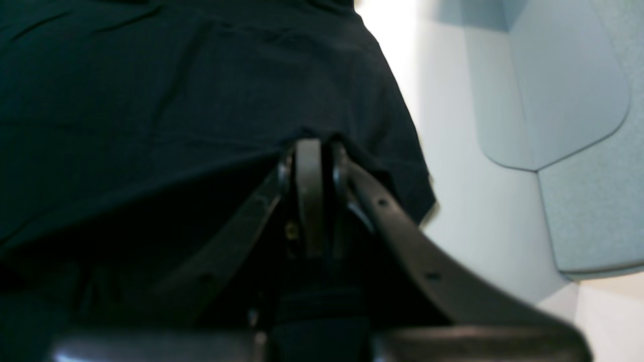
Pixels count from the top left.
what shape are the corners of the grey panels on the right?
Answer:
rounded
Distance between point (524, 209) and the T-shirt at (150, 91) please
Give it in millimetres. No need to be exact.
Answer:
376
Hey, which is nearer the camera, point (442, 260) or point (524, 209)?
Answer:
point (442, 260)
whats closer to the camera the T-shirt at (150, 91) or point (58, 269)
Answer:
point (58, 269)
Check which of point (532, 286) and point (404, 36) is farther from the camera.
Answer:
point (404, 36)
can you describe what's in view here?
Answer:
a dark piece of cloth, which looks like a garment, is spread over a pale surface, with a raised fold running across it. the dark gripper reaches in from the bottom of the view and meets the cloth near the middle. on the right there are light grey padded-looking panels with rounded corners.
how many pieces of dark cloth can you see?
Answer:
just one
